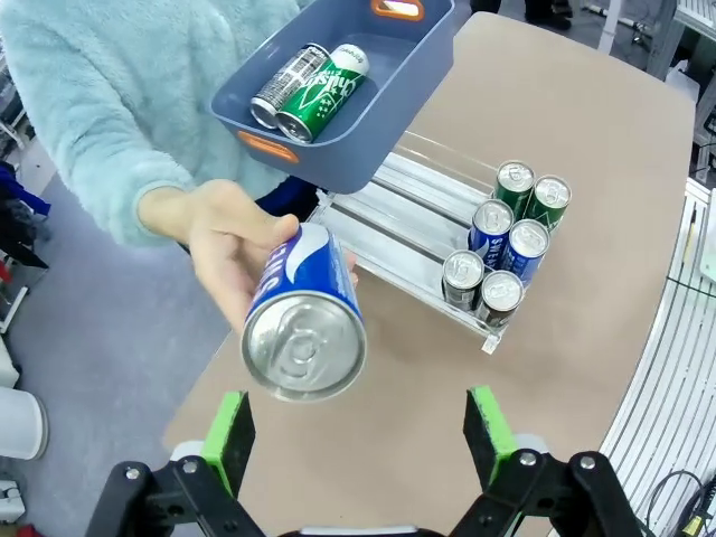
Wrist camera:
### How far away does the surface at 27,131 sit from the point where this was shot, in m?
Around 2.843 m

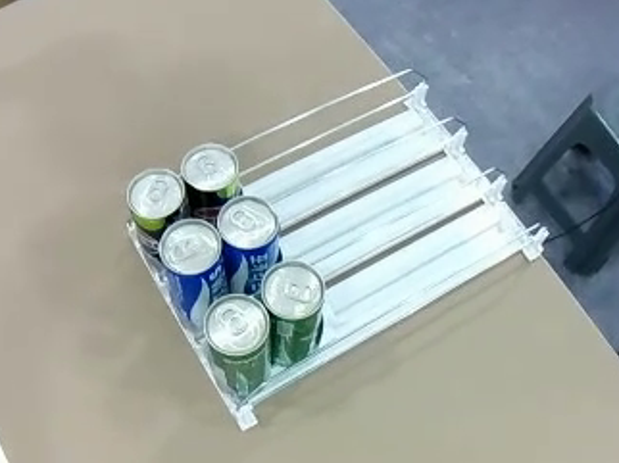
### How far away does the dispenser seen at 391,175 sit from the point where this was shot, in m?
Around 0.773 m

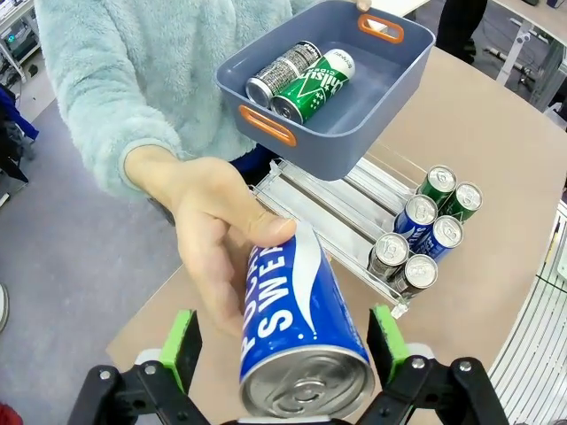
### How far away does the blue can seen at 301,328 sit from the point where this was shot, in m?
Around 0.113 m

